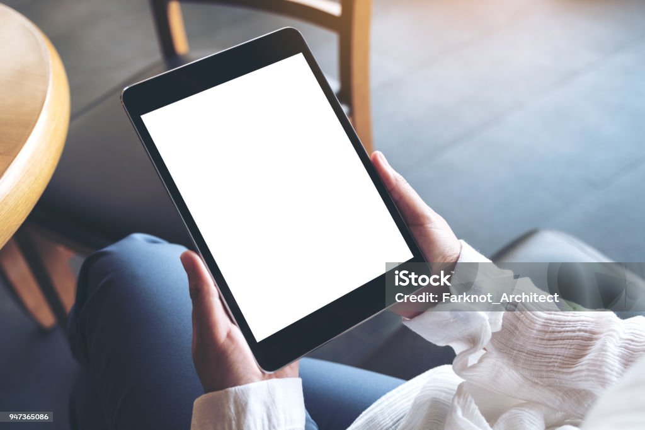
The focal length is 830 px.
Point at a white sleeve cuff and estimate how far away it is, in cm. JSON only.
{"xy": [252, 407], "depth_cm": 50.9}
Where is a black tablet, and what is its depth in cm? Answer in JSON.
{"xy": [273, 191], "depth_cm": 57.7}
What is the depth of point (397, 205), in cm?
60.1
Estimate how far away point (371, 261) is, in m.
0.584
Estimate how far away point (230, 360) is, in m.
0.537
